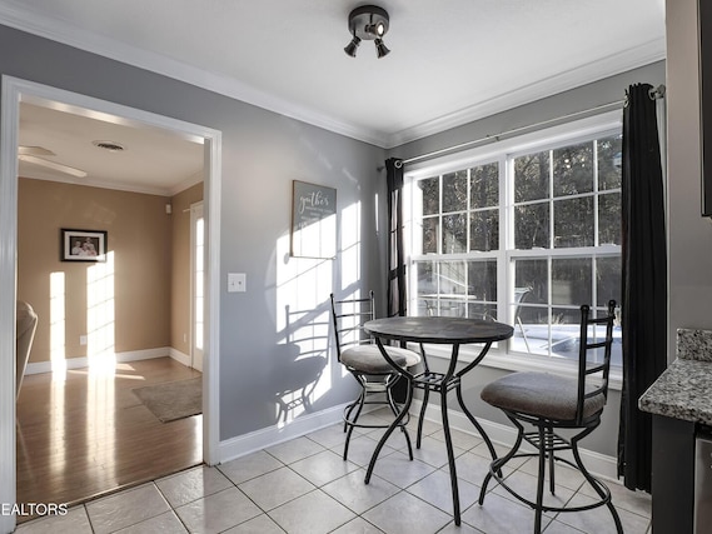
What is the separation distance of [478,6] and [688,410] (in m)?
1.87

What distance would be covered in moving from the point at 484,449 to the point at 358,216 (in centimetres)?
207

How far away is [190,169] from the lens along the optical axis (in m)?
4.66

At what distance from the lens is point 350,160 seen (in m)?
3.39

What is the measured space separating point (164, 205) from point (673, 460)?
609 cm

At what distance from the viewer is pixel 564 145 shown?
103 inches

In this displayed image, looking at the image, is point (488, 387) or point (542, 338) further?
point (542, 338)

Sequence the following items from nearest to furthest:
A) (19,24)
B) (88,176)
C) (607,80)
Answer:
(19,24), (607,80), (88,176)

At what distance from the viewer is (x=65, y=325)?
15.9 ft

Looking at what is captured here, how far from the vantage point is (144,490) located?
7.07ft

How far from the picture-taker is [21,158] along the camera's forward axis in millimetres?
3306

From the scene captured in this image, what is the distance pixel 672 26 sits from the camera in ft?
4.69

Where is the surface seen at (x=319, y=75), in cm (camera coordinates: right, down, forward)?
(-24, -124, 250)

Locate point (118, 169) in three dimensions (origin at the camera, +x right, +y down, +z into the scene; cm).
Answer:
(-282, -116, 457)

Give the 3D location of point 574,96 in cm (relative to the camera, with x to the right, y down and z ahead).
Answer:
(141, -109, 249)

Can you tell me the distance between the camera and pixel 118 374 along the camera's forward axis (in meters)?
4.68

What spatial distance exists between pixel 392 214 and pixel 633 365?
6.72 ft

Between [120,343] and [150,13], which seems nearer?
[150,13]

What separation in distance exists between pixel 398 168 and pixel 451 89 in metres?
0.87

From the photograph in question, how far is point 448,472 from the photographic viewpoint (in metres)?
2.35

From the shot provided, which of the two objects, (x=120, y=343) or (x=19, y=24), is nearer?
(x=19, y=24)

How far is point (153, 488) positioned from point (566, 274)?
2851 millimetres

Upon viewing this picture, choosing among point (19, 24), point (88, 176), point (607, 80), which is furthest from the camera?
point (88, 176)
